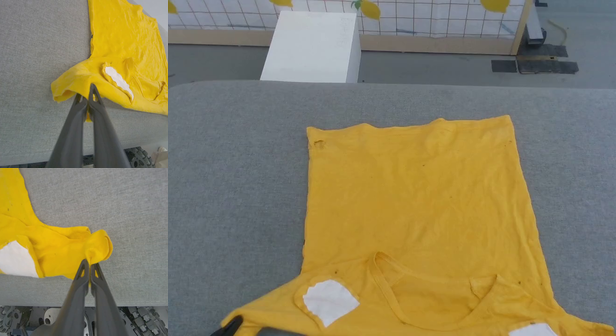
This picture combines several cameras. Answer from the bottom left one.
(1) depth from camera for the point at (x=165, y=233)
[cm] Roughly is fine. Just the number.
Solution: 12
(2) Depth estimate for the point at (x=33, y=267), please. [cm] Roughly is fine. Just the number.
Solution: 15
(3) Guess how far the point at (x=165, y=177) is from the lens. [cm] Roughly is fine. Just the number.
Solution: 11
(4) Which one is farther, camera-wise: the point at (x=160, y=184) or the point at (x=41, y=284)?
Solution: point at (x=41, y=284)
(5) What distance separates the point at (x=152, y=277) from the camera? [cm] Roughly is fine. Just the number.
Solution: 14
